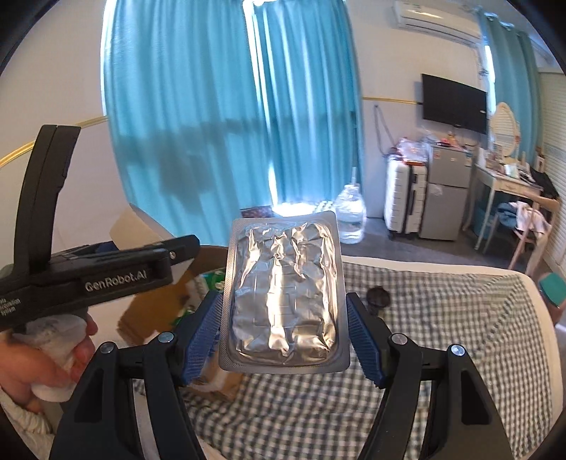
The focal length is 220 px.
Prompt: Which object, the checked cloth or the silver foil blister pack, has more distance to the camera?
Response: The checked cloth.

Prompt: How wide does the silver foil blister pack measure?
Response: 2.5 in.

